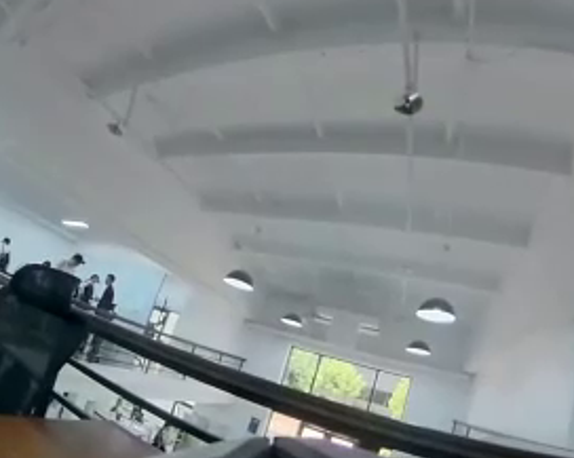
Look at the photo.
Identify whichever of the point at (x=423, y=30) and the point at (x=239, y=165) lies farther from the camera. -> The point at (x=239, y=165)
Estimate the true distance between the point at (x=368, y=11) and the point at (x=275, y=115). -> 5.5 ft
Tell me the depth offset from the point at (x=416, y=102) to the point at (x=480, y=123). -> 3.1 ft
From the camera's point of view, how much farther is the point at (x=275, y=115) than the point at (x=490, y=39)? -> 5.7 ft
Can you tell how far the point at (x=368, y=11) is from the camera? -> 7.6 ft
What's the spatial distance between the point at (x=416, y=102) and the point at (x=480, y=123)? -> 4.8 ft
